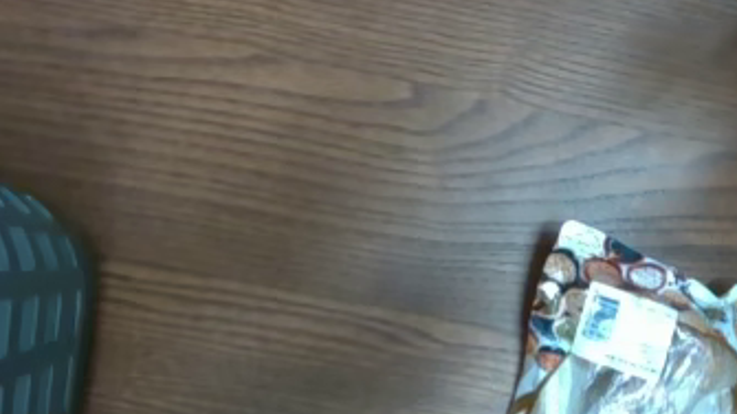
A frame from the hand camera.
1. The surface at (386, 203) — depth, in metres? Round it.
0.40 metres
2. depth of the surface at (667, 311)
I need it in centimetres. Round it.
35 centimetres
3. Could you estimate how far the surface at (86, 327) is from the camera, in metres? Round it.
0.40 metres
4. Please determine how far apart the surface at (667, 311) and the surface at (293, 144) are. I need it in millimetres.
217 millimetres
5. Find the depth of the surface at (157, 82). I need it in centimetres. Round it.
41 centimetres
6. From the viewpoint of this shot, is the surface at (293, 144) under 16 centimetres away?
No
